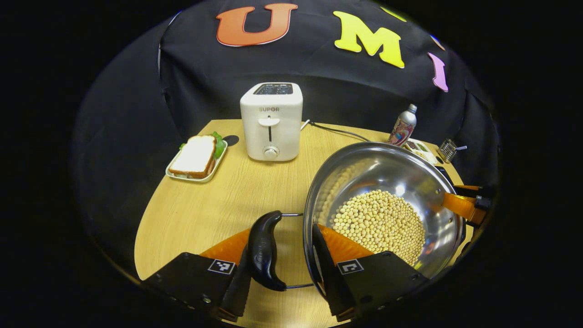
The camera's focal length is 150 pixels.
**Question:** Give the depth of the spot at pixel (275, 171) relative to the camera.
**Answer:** 30.7 cm

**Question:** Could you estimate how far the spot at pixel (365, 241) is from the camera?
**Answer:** 15.0 cm

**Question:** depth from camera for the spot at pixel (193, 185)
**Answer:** 25.8 cm

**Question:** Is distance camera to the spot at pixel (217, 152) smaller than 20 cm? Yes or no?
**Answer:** no

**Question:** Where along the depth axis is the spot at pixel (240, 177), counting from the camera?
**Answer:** 28.6 cm

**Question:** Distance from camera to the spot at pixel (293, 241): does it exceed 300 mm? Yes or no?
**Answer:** no

